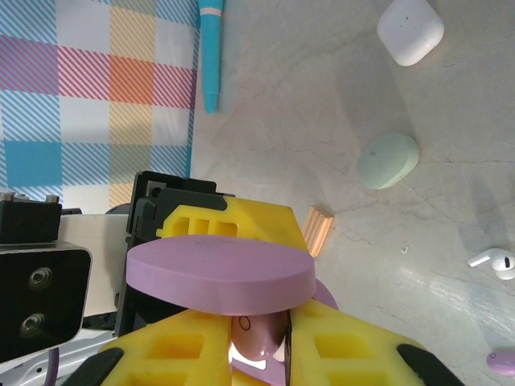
Q1. Sweeping your eyes left to right across the picture, which one do you see second, the white earbud at (494, 261) or the lid?
A1. the white earbud

Q2. Towing the white earbud at (494, 261) and the lid away from the lens together, is the white earbud at (494, 261) the trailing one?
A2. no

Q3. If the arm drove the camera straight at either of the white earbud at (494, 261) or the lid at the same speed, which would leave more time to stop before impact?
A3. the white earbud

Q4. Which should a helper touch first if told to work through the objects from left to right in this photo, the lid or the white earbud at (494, 261)?
A4. the lid

